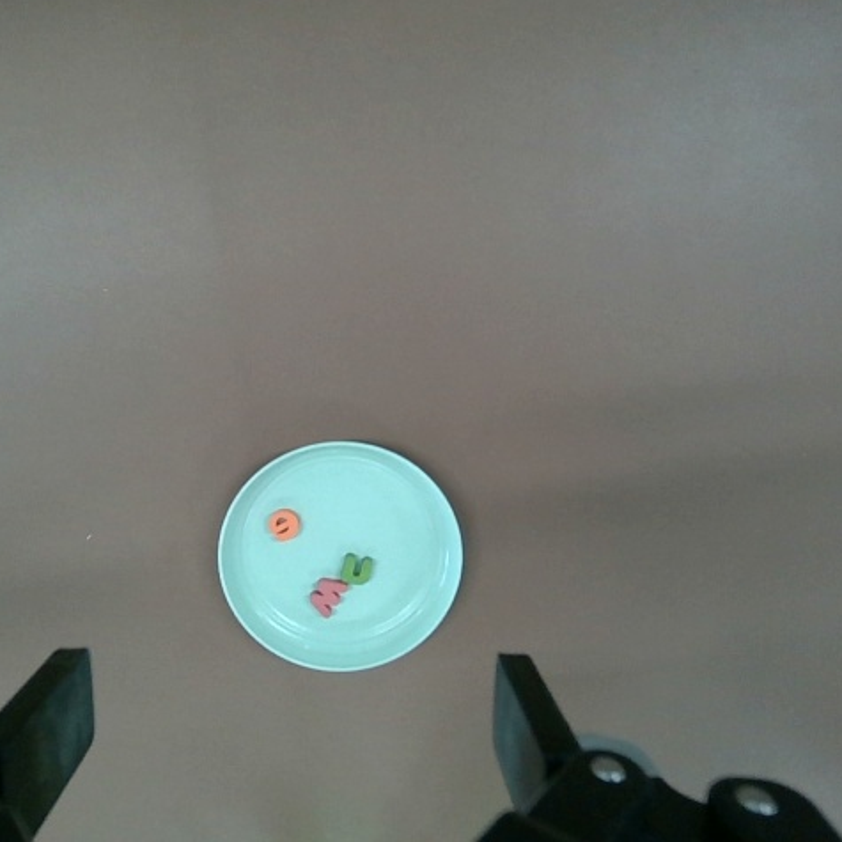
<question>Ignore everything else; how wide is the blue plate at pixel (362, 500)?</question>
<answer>To fit around the blue plate at pixel (362, 500), the fingers should spread 198 mm.</answer>
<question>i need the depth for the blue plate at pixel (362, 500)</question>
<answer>From the viewpoint of this photo, the blue plate at pixel (362, 500) is 567 mm away.</answer>
